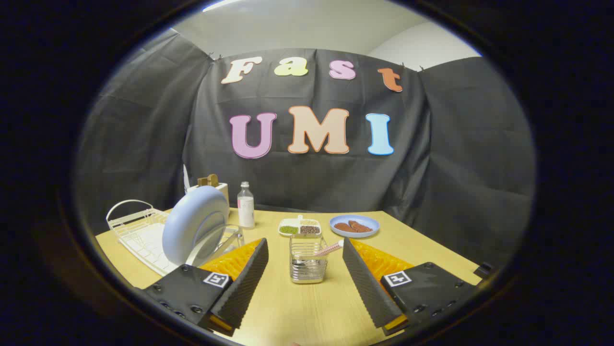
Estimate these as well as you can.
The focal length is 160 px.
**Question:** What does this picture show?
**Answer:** It shows a two-jawed gripper facing a wooden table set with dishes and containers in front of a dark cloth backdrop with colorful letters.

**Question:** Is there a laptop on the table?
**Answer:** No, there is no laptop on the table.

**Question:** What depth would a depth sensor at the camera report for the pale blue plate at [194, 223], in inches? Return JSON.
**Answer:** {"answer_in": 7.1}

**Question:** Can you tell how far the spot at [217, 142] is from the camera, in inches? Return JSON.
**Answer:** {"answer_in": 33.8}

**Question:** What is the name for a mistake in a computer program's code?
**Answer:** A bug

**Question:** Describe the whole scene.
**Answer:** A light wooden table holds a clear glass container, a bottle, a white rack and some blue dishware, with black gripper jaws reaching in from the near edge. Dark cloth hangs behind the table, with large colorful letters attached to it. The view is round and surrounded by black, as if seen through a fisheye lens.

**Question:** How far is the pale blue plate at [194, 223] to the pinkish handle at [328, 249], in inches? Return JSON.
**Answer:** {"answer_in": 8.6}

